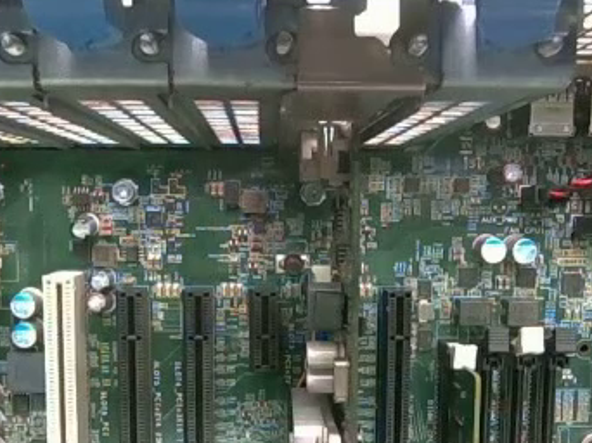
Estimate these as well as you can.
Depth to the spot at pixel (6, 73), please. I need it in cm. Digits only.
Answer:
10.3
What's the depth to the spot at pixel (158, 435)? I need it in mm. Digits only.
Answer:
211
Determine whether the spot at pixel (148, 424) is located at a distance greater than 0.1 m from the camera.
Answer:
Yes.
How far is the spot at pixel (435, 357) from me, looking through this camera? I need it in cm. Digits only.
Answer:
21.6
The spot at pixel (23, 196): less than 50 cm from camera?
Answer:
Yes.
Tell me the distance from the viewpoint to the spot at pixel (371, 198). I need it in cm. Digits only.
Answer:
21.5
